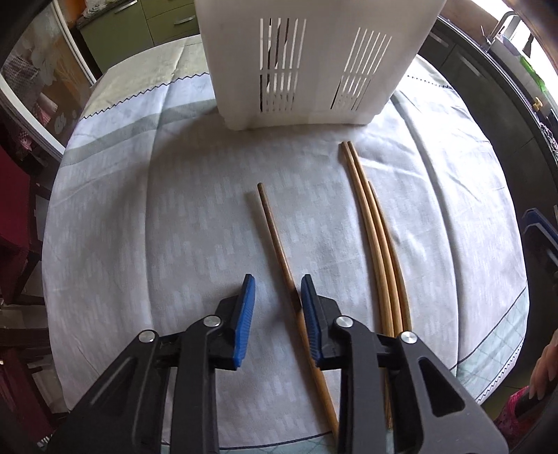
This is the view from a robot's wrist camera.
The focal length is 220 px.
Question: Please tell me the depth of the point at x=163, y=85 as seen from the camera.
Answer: I'd estimate 175 mm.

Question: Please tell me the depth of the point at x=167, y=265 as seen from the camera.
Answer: I'd estimate 128 mm.

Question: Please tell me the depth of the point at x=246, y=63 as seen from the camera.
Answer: I'd estimate 95 mm.

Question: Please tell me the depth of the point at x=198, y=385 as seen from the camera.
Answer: I'd estimate 46 mm.

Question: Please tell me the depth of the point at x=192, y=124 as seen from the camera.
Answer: I'd estimate 159 mm.

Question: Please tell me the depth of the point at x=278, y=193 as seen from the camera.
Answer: I'd estimate 145 mm.

